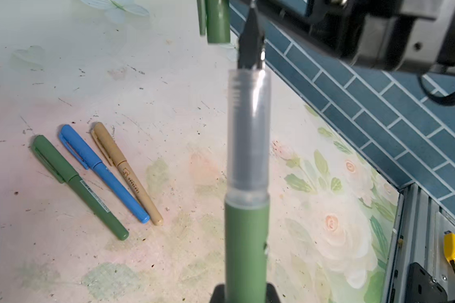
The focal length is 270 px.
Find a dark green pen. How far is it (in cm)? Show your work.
Pixel: (63, 171)
Opposite edges: (33, 139), (125, 238)
Size in the image = √((125 - 33)² + (238 - 139)²) = 135 px
Real size ≈ 13.5 cm
Distance = focal length × real size / size in the image = 270 × 13.5 / 135 = 27.0 cm
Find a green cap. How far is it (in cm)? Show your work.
Pixel: (47, 152)
Opposite edges: (33, 139), (70, 179)
Size in the image = √((70 - 33)² + (179 - 139)²) = 54 px
Real size ≈ 5.5 cm
Distance = focal length × real size / size in the image = 270 × 5.5 / 54 = 27.5 cm
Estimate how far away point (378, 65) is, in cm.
11.0
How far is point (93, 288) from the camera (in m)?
0.243
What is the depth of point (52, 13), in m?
0.393
